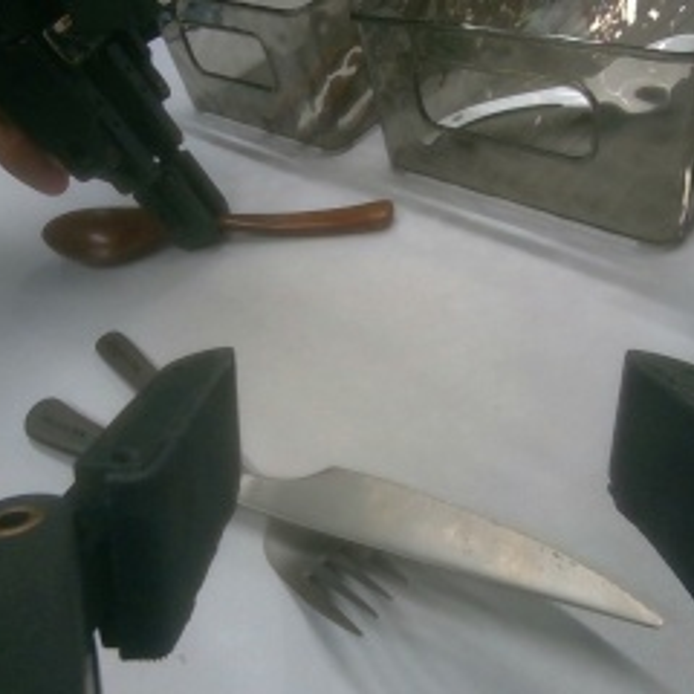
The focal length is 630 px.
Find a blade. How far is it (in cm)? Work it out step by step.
Location: (336, 501)
Opposite edges: (447, 567), (464, 509)
Span in the image = √((464 - 447)² + (567 - 509)²) = 60 px
Physical span ≈ 1.6 cm
Distance = focal length × physical span / span in the image = 630 × 1.6 / 60 = 16.8 cm
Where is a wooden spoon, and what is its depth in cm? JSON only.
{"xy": [102, 238], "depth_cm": 30.9}
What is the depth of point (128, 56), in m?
0.28
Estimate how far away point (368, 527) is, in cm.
17.4
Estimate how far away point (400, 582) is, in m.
0.18
